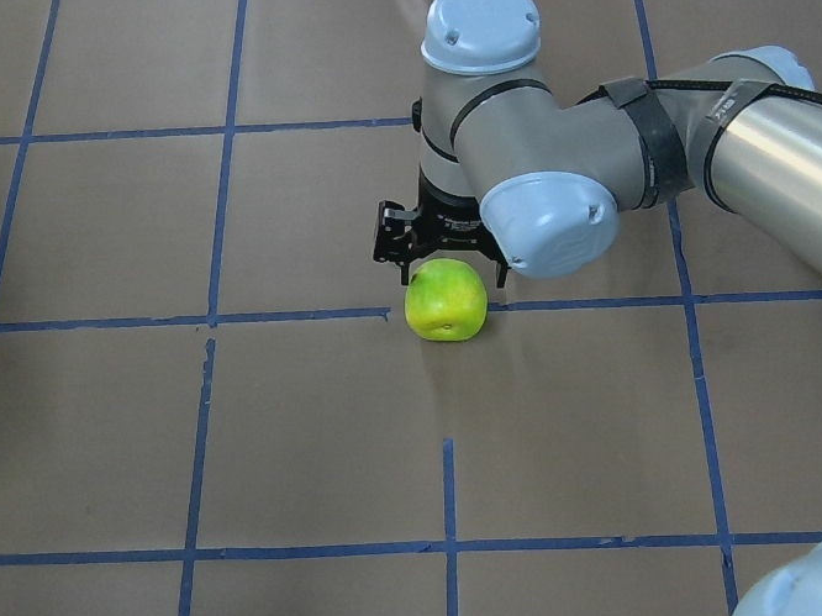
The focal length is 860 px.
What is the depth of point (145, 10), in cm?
108.3
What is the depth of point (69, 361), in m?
0.884
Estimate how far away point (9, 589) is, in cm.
79.3
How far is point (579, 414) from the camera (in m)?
0.830
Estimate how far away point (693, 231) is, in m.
0.906
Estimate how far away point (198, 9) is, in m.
1.075
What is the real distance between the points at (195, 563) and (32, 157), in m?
0.517
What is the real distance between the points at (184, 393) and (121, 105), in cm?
38.3
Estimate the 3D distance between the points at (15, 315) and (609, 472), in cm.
62.9
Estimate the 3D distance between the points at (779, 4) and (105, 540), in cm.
95.4
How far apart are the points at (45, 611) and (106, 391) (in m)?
0.212
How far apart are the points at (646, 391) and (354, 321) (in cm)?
29.9
